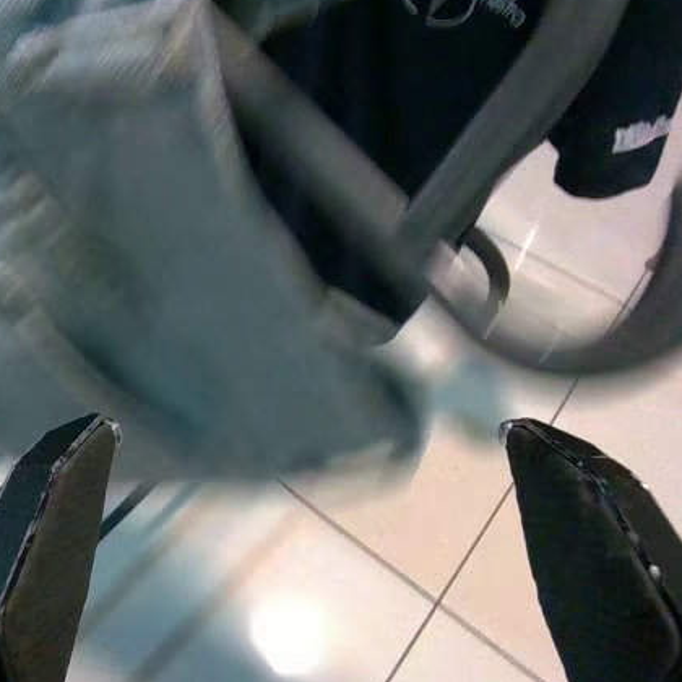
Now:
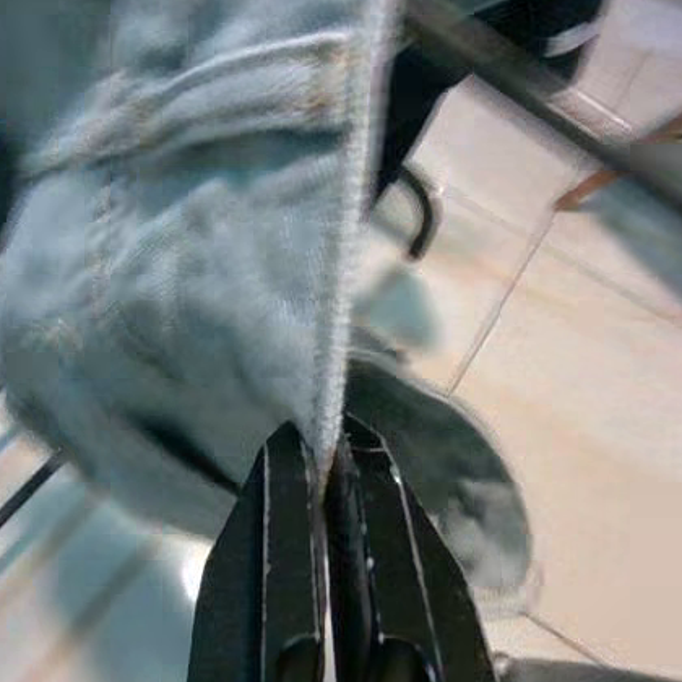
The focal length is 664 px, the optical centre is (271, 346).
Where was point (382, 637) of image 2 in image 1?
on the gripper
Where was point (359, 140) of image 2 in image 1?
moved
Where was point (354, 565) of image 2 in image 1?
on the gripper
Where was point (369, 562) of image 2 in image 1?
on the gripper
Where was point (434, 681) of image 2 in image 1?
on the gripper
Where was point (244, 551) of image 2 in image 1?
on the gripper
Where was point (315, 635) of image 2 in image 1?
on the gripper
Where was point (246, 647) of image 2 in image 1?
on the gripper
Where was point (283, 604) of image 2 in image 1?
on the gripper
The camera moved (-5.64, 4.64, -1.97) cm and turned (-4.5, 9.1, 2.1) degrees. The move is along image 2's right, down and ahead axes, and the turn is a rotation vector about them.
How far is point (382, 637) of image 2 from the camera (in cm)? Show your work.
Same point in image 1: it moves with the camera, so can't triangulate
Estimated depth ≈ 6.7 cm
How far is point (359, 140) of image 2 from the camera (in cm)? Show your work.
Same point in image 1: it moved, so can't triangulate
Estimated depth ≈ 9.5 cm
